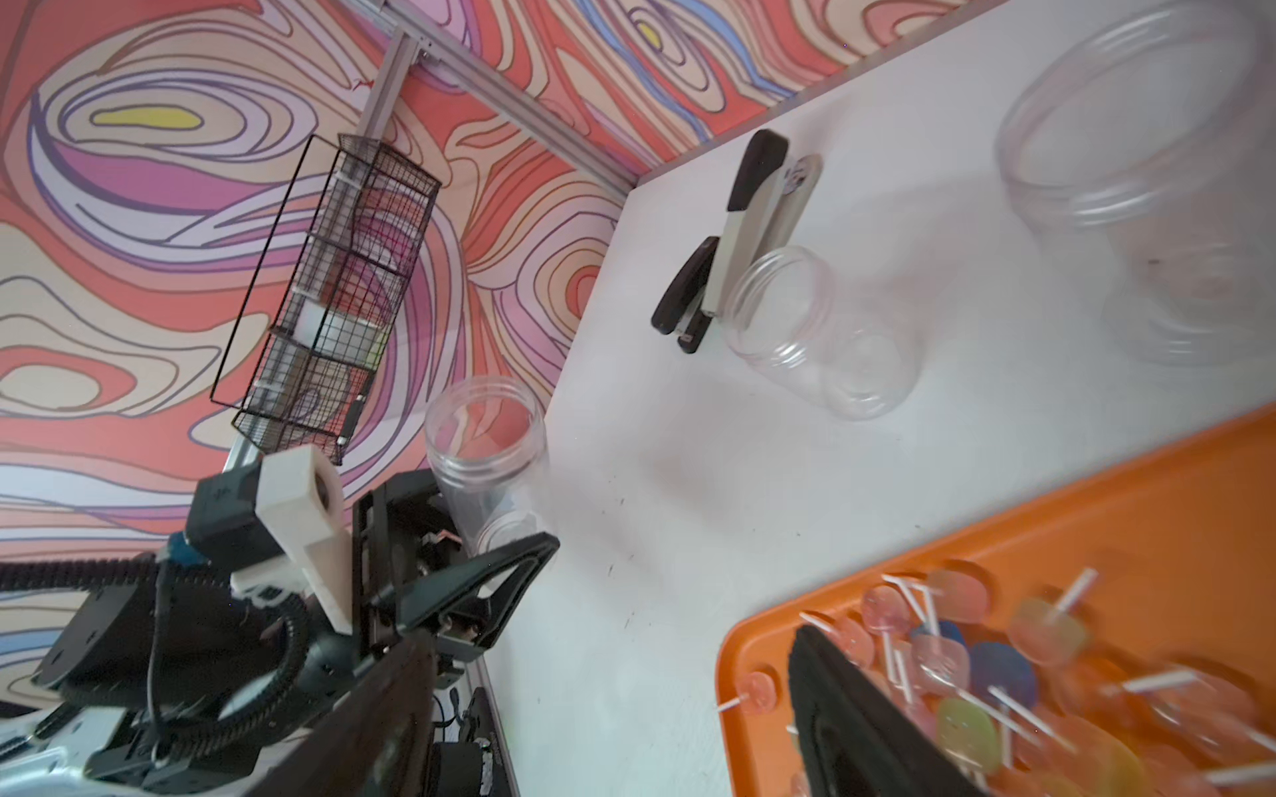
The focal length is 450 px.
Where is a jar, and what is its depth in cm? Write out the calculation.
Position in the image: (808, 344)
Edges: (739, 278), (904, 398)
Apparent size = √((904 - 739)² + (398 - 278)²) = 204 px
Physical size ≈ 12.0 cm
Distance = focal length · physical size / apparent size = 450 · 12.0 / 204 = 26.5 cm
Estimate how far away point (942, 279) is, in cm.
26.9
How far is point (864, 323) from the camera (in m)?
0.304
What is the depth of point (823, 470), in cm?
29.3
